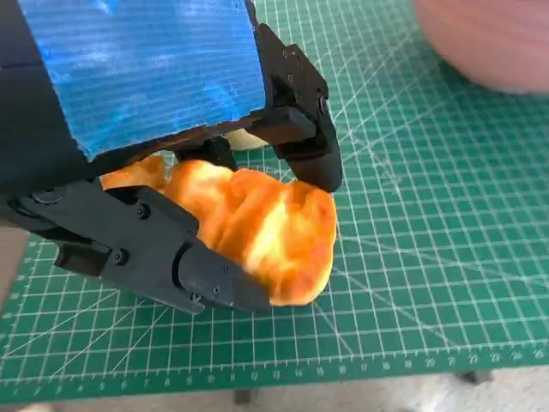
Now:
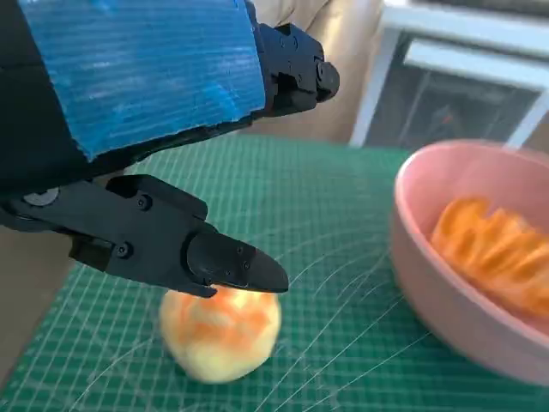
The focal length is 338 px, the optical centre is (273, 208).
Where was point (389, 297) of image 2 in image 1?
[420, 65]
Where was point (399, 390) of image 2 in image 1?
[436, 137]
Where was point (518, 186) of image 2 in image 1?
out of view
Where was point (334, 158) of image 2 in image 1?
out of view
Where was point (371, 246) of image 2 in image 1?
[395, 26]
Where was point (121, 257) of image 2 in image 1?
on the gripper
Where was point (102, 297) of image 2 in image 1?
hidden
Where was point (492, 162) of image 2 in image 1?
out of view
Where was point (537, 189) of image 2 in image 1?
out of view
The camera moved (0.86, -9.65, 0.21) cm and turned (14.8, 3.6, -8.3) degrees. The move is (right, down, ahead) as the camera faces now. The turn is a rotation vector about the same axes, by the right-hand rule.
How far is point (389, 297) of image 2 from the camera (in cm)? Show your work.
Match in image 1: (420, 65)
Lens distortion: small
Without the rotation = (420, 65) rotated by (-14.8, -3.6, 8.3) degrees = (399, 180)
Shift in y = 180 - 297 = -117 px
Pixels from centre = 180 - 208 = -28 px
Depth = (focal length × move down - pixels from centre × move ahead) / shift = (338 × (-9.65) - (-28) × 0.21) / (-117) = (-3261.7 - (-5.88)) / (-117) = -3255.82 / (-117) = 27.8 cm
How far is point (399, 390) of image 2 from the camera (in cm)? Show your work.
Match in image 1: (436, 137)
Lens distortion: small
Without the rotation = (436, 137) rotated by (-14.8, -3.6, 8.3) degrees = (411, 248)
Shift in y = 248 - 390 = -142 px
Pixels from centre = 248 - 208 = 40 px
Depth = (focal length × move down - pixels from centre × move ahead) / shift = (338 × (-9.65) - 40 × 0.21) / (-142) = (-3261.7 - 8.4) / (-142) = -3270.1 / (-142) = 23.0 cm
